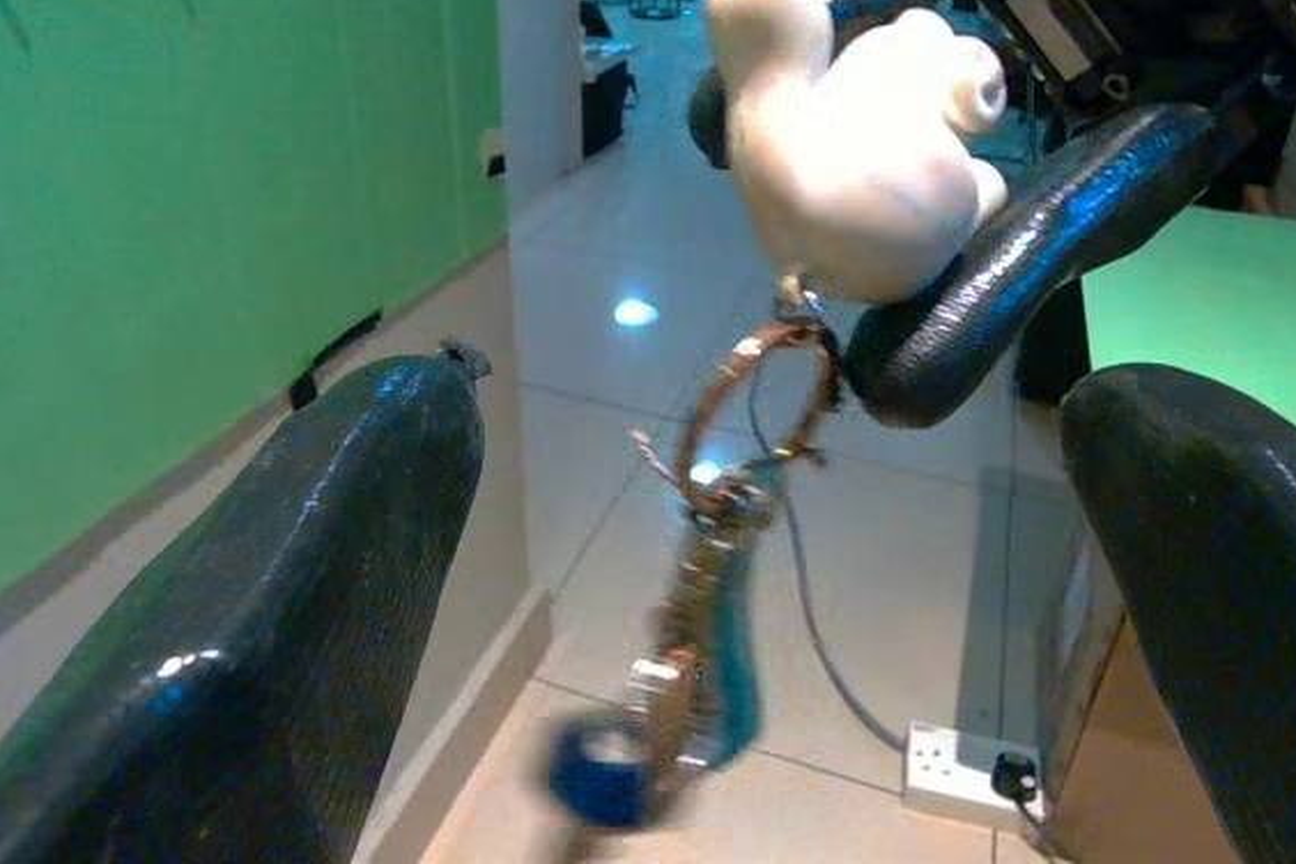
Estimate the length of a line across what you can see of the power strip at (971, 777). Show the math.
True size ~ 8.5 cm
Edge pixels: (962, 821), (980, 736)
Apparent size = sqrt((980 - 962)**2 + (821 - 736)**2) = 87 px
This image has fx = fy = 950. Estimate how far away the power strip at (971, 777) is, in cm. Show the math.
Depth = focal length * true size / apparent size = 950 * 8.5 / 87 = 92.8 cm
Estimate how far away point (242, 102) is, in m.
0.53
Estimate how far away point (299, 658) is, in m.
0.06
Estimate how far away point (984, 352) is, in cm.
11.8
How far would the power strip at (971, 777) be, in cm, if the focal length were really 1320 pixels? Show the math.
Depth = focal length * true size / apparent size = 1320 * 8.5 / 87 = 129.0 cm
